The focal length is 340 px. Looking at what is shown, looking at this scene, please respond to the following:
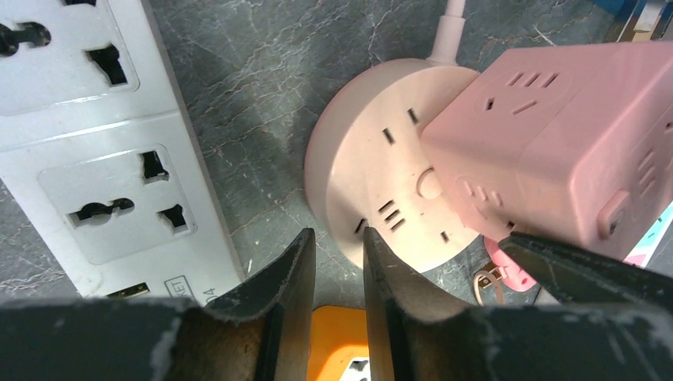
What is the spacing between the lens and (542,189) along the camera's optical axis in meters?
0.096

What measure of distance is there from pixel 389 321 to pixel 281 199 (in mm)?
105

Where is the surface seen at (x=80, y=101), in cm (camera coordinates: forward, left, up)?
(9.1, 7.0, 2.4)

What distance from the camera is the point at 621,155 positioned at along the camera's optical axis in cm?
9.3

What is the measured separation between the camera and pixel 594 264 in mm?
97

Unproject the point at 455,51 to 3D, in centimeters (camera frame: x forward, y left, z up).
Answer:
(14.4, -4.8, 5.9)

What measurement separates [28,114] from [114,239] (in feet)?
0.137

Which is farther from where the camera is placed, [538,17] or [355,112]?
[538,17]

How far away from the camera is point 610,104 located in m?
0.093

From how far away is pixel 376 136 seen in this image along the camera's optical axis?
0.436 feet

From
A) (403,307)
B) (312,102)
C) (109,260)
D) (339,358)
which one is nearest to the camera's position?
(403,307)

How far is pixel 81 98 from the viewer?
9.2 centimetres

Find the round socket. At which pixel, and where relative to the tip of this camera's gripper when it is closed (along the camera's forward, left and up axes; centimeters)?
(373,183), offset (-0.9, -1.5, 2.2)

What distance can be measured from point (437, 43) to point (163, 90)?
0.108 metres

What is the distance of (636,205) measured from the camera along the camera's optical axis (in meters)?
0.107

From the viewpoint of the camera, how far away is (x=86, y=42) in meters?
0.087

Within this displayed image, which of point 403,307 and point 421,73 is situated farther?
point 421,73
